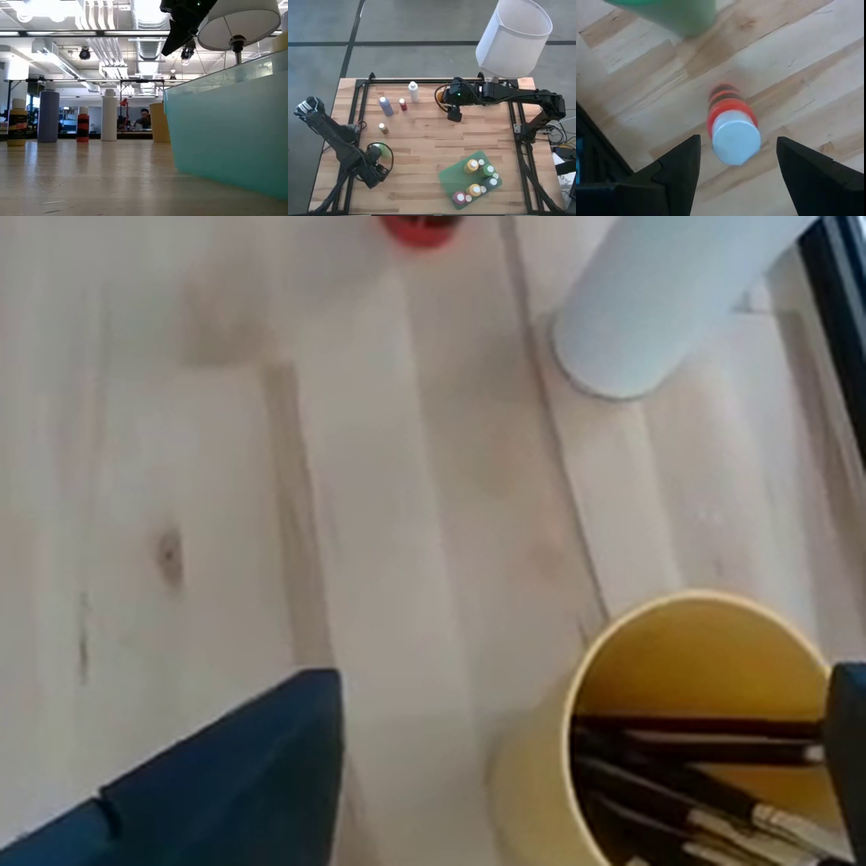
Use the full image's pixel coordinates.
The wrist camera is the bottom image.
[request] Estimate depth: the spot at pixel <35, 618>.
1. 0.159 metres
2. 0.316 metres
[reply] 2.
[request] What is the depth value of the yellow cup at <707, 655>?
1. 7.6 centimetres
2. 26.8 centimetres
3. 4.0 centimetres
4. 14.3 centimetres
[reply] 2.
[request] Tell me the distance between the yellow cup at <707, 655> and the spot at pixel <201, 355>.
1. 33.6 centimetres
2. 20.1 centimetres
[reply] 2.
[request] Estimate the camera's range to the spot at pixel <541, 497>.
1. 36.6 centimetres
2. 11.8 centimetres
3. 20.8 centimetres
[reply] 1.
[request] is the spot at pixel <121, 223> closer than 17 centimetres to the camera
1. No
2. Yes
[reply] 1.
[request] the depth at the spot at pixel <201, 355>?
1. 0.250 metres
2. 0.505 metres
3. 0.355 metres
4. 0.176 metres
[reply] 3.
